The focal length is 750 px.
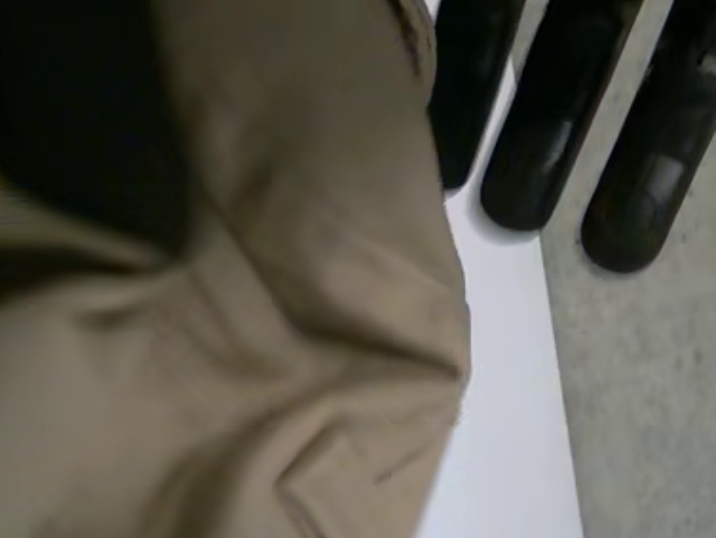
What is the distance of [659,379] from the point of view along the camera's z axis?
44.8 centimetres

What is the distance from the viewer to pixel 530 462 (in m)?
0.413

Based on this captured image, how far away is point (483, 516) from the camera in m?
0.357

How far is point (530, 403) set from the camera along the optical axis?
430 mm

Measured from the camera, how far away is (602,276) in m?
0.477

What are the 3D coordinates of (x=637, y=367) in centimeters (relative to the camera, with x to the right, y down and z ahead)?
(17.3, 6.1, 45.6)

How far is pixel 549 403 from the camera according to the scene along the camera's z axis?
1.483 ft

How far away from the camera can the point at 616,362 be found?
46.3cm

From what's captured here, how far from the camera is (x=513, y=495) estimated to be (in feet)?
1.272

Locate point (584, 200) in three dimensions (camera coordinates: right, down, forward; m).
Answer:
(0.150, -0.045, 0.492)

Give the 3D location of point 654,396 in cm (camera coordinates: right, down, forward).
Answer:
(18.0, 7.7, 44.8)

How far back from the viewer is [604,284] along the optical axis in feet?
1.561
